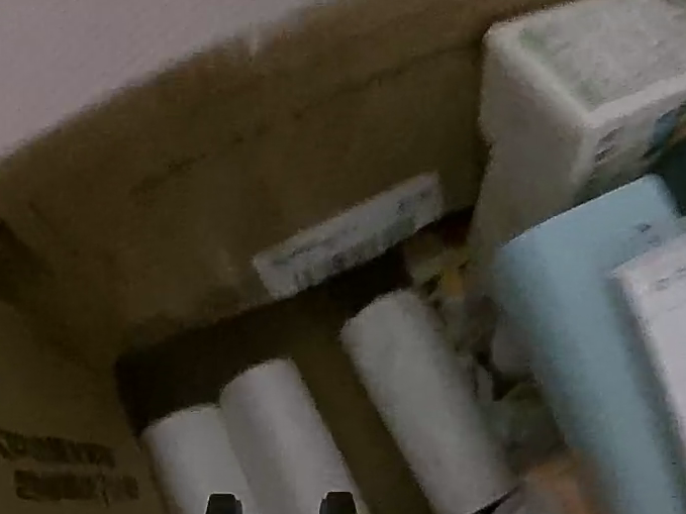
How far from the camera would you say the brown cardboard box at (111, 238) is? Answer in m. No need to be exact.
~0.18 m
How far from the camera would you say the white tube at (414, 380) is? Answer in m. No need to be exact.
~0.25 m
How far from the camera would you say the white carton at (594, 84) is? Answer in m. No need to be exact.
~0.13 m
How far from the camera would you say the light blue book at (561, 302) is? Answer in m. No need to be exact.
~0.15 m
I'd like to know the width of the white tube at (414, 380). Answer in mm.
~38 mm
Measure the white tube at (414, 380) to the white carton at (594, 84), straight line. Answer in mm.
~143 mm
